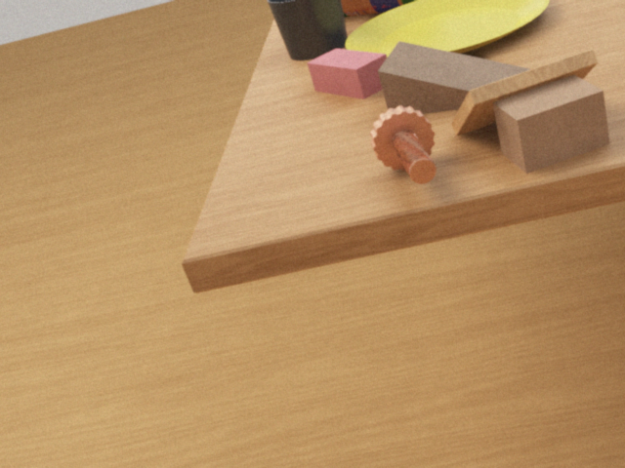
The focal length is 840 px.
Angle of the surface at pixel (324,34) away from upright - 5 degrees
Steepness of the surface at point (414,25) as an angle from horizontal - 2 degrees
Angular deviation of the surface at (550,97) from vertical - 90 degrees
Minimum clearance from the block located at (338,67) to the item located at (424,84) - 23 mm
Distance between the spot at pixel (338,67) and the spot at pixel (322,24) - 155 mm
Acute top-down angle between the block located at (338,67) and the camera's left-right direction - 52 degrees
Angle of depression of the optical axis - 27 degrees
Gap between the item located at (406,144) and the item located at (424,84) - 85 mm
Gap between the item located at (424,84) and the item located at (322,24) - 184 mm
